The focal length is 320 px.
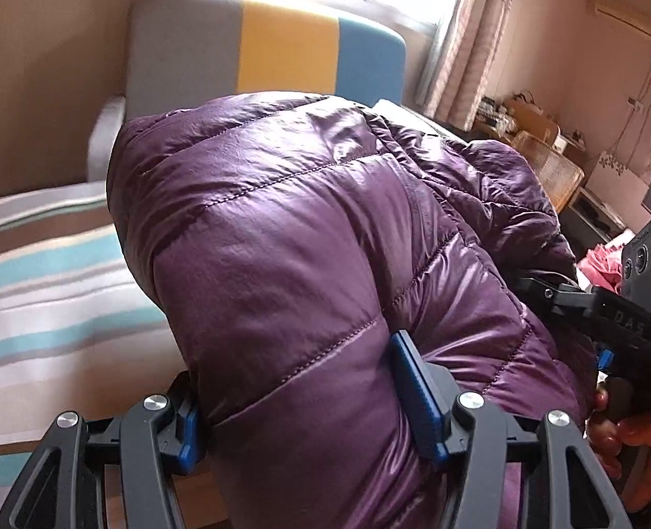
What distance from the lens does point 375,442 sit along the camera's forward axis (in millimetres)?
81

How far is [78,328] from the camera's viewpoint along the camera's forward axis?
20.1 centimetres

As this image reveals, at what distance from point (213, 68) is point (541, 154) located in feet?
5.404

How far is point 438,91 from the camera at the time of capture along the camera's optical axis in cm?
146.8

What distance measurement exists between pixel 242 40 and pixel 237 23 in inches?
2.56

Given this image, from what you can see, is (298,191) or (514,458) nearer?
(514,458)

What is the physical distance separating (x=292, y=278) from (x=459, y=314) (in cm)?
7.3

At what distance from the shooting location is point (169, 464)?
0.060m

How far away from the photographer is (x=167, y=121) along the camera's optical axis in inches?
4.90

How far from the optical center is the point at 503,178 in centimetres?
19.3

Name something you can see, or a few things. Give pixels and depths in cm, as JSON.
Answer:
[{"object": "purple padded jacket", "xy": [310, 288], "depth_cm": 9.9}]

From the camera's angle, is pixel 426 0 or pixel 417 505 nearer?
pixel 417 505

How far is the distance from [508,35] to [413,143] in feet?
7.697

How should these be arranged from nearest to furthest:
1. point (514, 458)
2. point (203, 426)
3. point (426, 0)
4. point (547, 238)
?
1. point (514, 458)
2. point (203, 426)
3. point (547, 238)
4. point (426, 0)

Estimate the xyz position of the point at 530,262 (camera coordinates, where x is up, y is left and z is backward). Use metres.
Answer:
(0.001, -0.131, -0.172)

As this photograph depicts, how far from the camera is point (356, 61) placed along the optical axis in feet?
3.527

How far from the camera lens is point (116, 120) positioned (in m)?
0.598

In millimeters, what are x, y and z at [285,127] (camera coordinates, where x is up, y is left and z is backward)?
(65, 18, -141)
